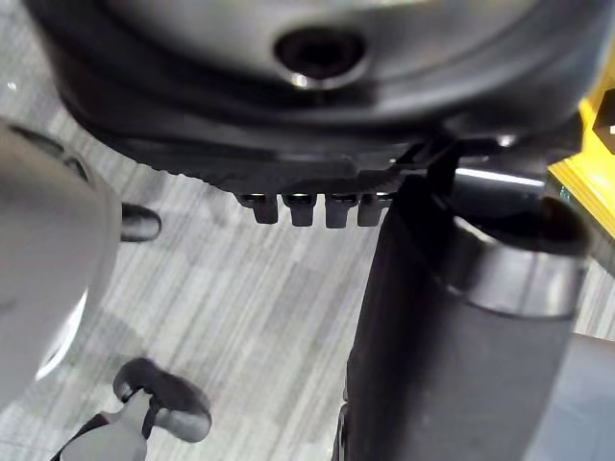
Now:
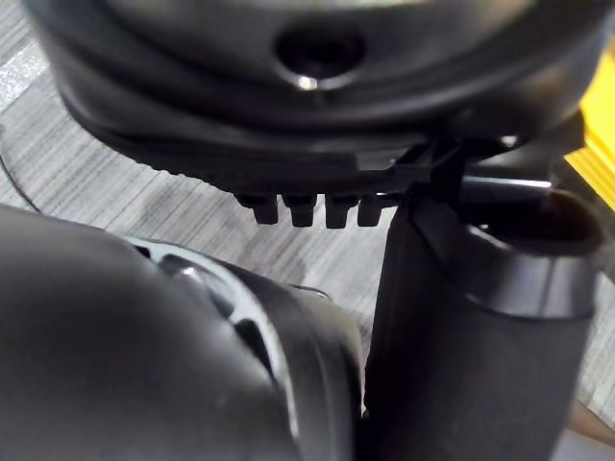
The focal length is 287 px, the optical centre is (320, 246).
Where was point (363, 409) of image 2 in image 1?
on the gripper
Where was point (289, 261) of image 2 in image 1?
[277, 239]
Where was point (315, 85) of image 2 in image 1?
moved
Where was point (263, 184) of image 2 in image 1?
on the gripper
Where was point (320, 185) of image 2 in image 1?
on the gripper
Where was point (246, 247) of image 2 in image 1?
[235, 235]
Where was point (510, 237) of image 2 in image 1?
on the gripper
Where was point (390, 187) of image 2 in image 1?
on the gripper
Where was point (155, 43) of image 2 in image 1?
on the gripper
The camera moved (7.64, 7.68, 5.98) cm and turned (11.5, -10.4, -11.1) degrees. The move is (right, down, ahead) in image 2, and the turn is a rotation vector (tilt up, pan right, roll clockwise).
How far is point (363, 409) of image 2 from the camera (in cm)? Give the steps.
Same point in image 1: it moves with the camera, so can't triangulate
Estimated depth ≈ 7.3 cm
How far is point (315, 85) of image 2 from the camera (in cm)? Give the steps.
Same point in image 1: it moved, so can't triangulate
Estimated depth ≈ 4.5 cm
